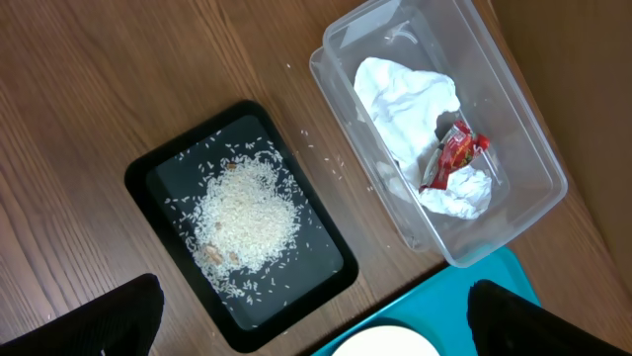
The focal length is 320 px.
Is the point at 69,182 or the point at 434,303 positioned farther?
the point at 434,303

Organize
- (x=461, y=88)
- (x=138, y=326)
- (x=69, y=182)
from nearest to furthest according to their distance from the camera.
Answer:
(x=138, y=326) → (x=69, y=182) → (x=461, y=88)

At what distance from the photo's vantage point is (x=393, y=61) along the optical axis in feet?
1.517

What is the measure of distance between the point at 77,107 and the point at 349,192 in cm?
36.4

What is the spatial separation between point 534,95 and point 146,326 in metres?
0.609

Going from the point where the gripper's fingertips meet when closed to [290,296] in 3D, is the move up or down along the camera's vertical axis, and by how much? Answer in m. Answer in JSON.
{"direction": "down", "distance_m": 0.124}

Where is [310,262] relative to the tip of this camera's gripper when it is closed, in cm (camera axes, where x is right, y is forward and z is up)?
(-0.9, 34.3, -7.9)

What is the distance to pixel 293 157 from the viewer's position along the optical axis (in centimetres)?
43.8

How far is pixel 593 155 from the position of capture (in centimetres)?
47.2

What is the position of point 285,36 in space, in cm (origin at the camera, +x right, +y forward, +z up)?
(-4.5, 44.2, 19.8)

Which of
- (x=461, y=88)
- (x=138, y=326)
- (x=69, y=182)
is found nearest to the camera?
(x=138, y=326)

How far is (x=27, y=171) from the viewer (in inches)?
15.10

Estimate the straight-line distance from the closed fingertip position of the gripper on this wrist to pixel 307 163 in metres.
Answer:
0.352

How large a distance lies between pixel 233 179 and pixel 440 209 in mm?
286

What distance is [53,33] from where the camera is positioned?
39.3cm

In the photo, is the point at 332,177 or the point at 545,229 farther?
the point at 545,229

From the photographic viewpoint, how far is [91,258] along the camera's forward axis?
0.392 m

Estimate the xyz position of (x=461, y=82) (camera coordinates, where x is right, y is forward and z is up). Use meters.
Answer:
(0.206, 0.457, 0.139)

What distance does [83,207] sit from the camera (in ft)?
1.287

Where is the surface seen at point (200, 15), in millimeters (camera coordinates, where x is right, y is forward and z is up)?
(-156, 423, 218)

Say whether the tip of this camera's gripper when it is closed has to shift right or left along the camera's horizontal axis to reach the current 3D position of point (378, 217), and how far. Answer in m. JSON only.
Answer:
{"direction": "right", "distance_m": 0.087}

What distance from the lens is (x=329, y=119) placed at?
449mm

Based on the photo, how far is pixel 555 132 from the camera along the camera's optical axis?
1.679 feet

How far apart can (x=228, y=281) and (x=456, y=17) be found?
44.7 cm

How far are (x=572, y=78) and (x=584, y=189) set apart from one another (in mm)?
187

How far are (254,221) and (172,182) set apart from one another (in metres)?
0.115

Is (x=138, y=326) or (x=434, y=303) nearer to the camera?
(x=138, y=326)
